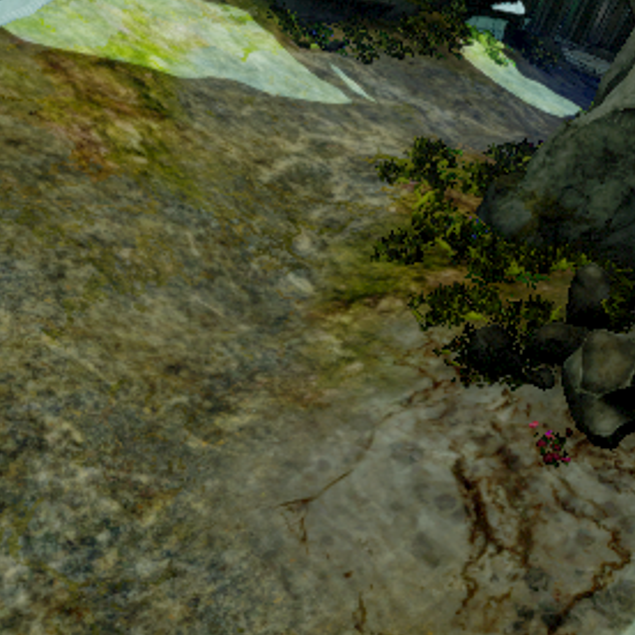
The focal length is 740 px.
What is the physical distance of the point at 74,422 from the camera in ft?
25.6

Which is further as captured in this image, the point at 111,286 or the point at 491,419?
the point at 111,286

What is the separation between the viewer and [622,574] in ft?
20.9

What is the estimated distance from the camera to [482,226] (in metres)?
12.2

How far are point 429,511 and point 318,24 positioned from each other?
1695 centimetres

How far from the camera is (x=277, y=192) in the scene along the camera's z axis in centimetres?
1336

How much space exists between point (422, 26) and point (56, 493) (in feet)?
65.2

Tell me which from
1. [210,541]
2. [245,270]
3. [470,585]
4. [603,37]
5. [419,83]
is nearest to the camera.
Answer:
[470,585]

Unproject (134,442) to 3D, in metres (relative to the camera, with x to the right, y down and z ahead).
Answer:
(-1.68, 1.17, 7.96)

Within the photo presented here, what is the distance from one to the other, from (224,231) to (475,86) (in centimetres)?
1311

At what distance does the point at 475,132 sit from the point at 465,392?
12.2 m

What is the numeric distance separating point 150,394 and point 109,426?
0.65 metres

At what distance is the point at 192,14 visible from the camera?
722 inches

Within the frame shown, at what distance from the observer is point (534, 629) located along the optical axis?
6.18 meters

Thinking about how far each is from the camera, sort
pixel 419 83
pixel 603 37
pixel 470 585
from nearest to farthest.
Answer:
pixel 470 585 < pixel 419 83 < pixel 603 37

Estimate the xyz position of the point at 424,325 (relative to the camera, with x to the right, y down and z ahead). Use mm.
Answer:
(1497, 86, 9974)

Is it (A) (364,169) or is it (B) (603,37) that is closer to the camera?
(A) (364,169)

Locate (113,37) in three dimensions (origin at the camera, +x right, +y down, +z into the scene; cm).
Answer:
(-388, -559, 1517)

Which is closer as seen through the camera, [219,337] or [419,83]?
[219,337]

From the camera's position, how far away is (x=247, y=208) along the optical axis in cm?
1244

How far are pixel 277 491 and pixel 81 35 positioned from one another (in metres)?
10.8

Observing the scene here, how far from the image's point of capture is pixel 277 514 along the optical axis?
7476 millimetres

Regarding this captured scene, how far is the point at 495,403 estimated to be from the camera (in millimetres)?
8405
